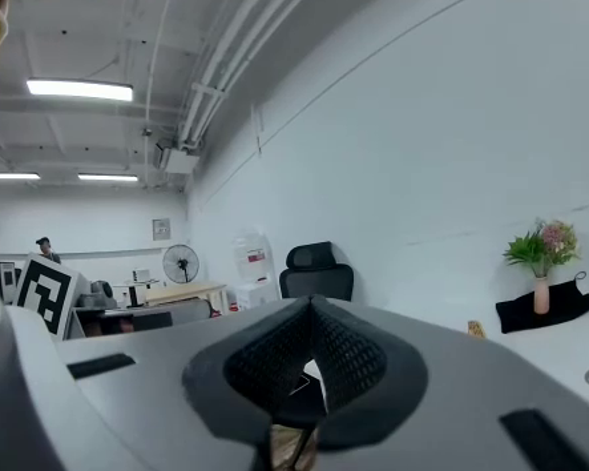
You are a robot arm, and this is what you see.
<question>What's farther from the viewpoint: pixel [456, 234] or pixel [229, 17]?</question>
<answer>Pixel [229, 17].</answer>
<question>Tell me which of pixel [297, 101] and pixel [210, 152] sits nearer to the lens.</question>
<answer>Pixel [297, 101].</answer>
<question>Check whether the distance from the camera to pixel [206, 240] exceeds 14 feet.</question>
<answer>Nope.</answer>
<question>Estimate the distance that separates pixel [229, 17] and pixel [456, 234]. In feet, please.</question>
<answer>8.2 feet.</answer>
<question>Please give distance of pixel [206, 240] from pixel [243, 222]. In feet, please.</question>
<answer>5.3 feet.</answer>
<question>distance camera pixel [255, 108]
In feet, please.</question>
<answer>5.9 feet.</answer>
